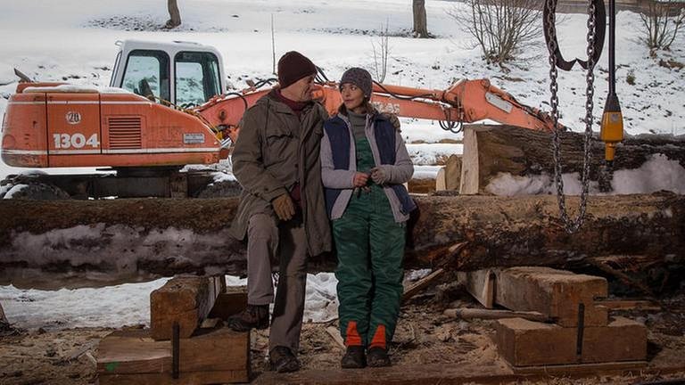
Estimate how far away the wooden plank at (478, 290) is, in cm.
562.9
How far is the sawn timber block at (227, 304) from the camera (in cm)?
536.3
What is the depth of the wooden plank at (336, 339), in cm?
545.7
